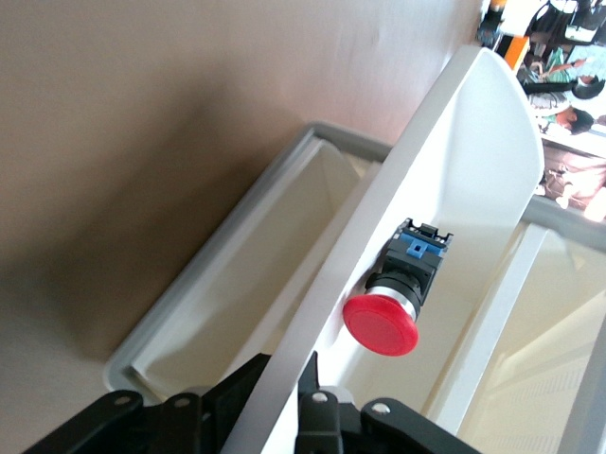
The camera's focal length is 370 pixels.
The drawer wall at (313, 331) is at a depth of 13.4 cm.
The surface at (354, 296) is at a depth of 17.3 cm.
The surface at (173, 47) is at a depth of 20.4 cm.
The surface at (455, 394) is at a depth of 22.4 cm.
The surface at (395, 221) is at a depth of 19.6 cm.
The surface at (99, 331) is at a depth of 25.5 cm.
